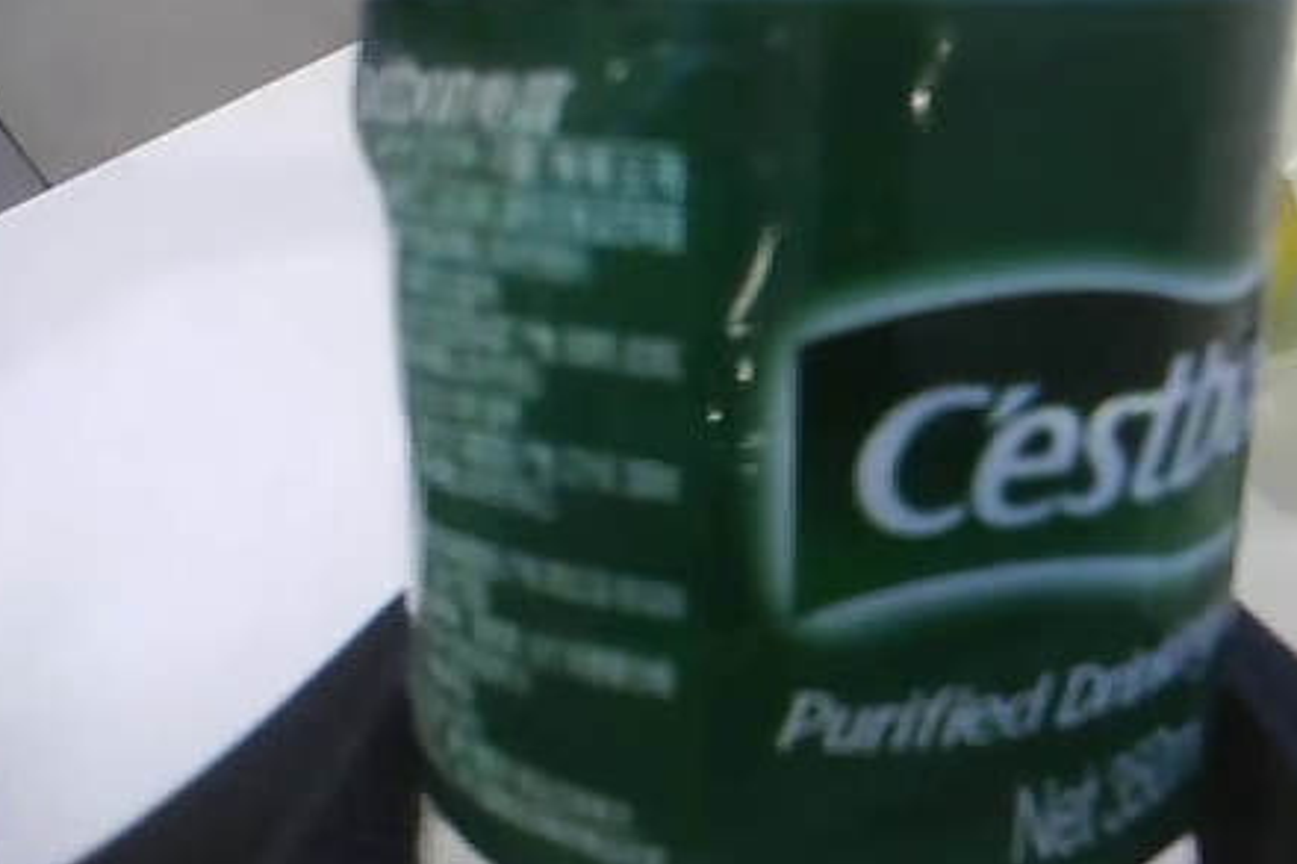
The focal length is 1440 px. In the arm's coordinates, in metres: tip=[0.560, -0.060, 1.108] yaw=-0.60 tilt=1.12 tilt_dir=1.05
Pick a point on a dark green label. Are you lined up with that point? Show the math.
Dark green label: pixel (838, 485)
Going straight down, the gripper lands at: (796, 615)
Gap right in the picture: about 0.009 m
Gap up in the picture: about -0.017 m (measured in the arm's xy plane; from this camera angle, the point appears above the landing spot)
Picture right, in the arm's axes = (cos(yaw), sin(yaw)) = (cos(-0.60), sin(-0.60)) = (0.825, -0.565)
Picture up, in the arm's axes = (-sin(yaw), cos(yaw)) = (0.565, 0.825)
Move = gap right * picture right + gap up * picture up = 0.009 * (0.825, -0.565) + (-0.017) * (0.565, 0.825) = (-0.002, -0.019) m
Target = tip + move = (0.560, -0.060) + (-0.002, -0.019) = (0.558, -0.079) m
Distance to move = sqrt((-0.002)^2 + (-0.019)^2) = 0.019 m
Lined up (within 0.02 m)? 0.019 < 0.02, so yes
